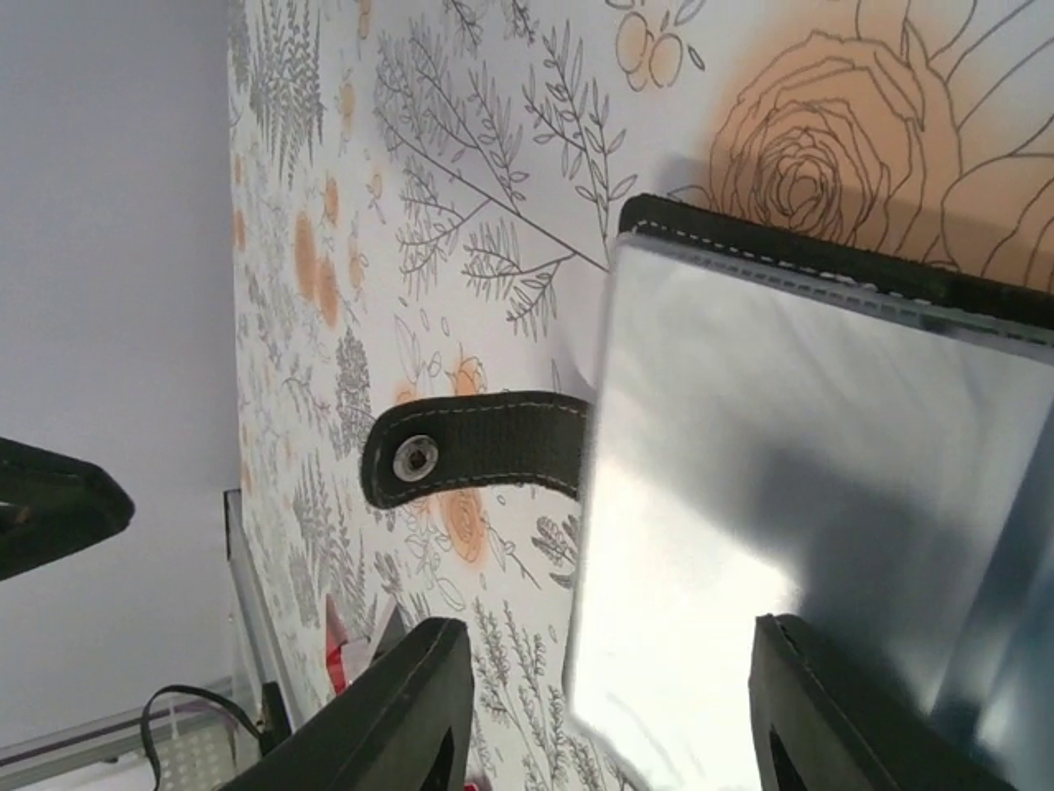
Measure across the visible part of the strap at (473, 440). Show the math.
Real size ~ 1.8 cm
Edge pixels: (471, 395), (476, 484)
Size in the image = sqrt((476 - 471)**2 + (484 - 395)**2) = 89 px
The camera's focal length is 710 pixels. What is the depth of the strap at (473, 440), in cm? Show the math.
Distance = focal length * real size / size in the image = 710 * 1.8 / 89 = 14.4 cm
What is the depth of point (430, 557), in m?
0.23
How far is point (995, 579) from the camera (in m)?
0.07
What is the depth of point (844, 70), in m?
0.09
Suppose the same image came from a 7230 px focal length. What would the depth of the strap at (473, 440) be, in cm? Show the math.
Distance = focal length * real size / size in the image = 7230 * 1.8 / 89 = 146.2 cm
